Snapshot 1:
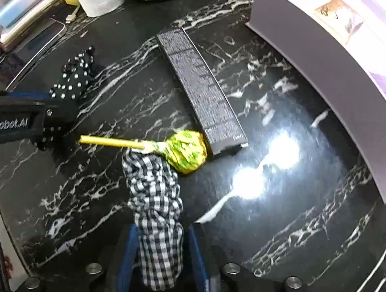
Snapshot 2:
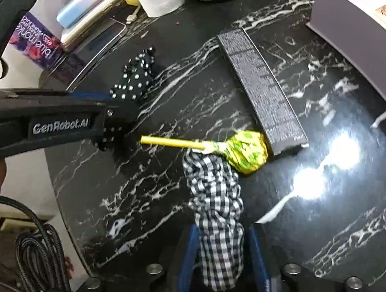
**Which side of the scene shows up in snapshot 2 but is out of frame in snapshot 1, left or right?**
left

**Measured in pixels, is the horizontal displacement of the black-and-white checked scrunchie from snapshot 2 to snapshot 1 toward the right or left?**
left

